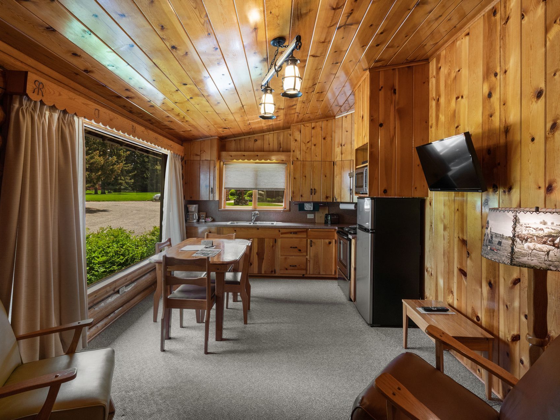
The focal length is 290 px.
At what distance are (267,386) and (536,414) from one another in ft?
4.92

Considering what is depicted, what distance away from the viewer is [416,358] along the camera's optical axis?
1714 millimetres

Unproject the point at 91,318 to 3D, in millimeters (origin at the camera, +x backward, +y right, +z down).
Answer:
(-2703, -1776, 1018)

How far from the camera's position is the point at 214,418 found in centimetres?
174

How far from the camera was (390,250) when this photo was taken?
307 cm

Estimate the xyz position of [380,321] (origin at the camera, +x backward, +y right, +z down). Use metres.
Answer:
(-3.10, 1.06, 1.18)

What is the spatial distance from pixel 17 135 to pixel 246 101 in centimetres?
221

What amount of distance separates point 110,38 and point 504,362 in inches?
132

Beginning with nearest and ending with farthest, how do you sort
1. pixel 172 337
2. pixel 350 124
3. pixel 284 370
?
pixel 284 370
pixel 172 337
pixel 350 124

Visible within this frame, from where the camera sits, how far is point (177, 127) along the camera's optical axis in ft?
13.9

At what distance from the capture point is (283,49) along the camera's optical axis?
7.59 ft

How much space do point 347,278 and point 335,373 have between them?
1849mm

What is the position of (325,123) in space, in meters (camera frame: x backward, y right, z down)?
(-5.06, 0.78, -1.51)

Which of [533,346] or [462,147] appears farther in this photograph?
[462,147]

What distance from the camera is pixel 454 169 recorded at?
7.27ft

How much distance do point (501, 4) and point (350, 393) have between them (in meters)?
2.82

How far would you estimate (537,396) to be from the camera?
44.5 inches

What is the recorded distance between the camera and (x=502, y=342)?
78.5 inches

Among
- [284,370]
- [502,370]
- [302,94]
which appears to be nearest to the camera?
[502,370]

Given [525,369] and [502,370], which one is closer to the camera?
[502,370]

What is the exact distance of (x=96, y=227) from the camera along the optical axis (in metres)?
3.04

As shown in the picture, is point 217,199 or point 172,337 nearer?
point 172,337

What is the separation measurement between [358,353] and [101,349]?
6.46ft
